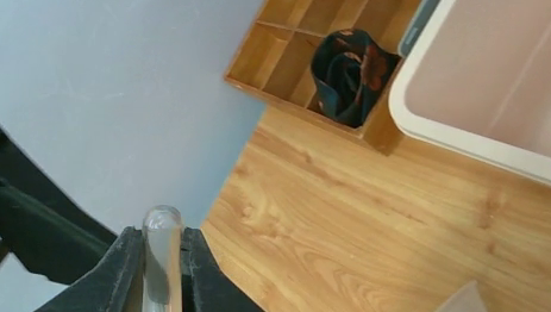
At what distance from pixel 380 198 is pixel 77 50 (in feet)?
1.212

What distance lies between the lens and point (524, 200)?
440mm

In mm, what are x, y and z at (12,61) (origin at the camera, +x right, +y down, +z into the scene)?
(-289, -105, 527)

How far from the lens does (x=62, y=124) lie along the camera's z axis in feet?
1.912

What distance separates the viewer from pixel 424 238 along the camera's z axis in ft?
1.576

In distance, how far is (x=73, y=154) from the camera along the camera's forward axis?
60.2 cm

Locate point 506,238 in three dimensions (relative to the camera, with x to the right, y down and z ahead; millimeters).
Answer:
(178, 66, 437)

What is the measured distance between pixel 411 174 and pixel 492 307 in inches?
5.52

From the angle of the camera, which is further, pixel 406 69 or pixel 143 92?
pixel 143 92

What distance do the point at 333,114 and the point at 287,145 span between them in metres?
0.124

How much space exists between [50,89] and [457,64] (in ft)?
1.386

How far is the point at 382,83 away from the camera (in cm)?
51.1

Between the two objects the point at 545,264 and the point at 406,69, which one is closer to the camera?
the point at 406,69

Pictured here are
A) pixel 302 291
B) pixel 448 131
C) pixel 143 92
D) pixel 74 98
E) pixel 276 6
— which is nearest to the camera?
pixel 448 131

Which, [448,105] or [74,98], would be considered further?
[74,98]

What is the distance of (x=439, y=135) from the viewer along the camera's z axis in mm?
339

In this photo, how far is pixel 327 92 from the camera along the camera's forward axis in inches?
21.17

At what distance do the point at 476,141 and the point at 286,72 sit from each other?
0.355m

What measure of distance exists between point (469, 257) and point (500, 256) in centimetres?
2.3

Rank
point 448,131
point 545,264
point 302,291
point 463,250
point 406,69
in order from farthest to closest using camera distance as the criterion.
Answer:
point 302,291, point 463,250, point 545,264, point 406,69, point 448,131

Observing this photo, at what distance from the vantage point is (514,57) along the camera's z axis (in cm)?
42.4

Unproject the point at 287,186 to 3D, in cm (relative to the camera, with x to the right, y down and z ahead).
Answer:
(1.1, 3.6, 61.2)

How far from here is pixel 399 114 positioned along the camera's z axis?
36.5 centimetres
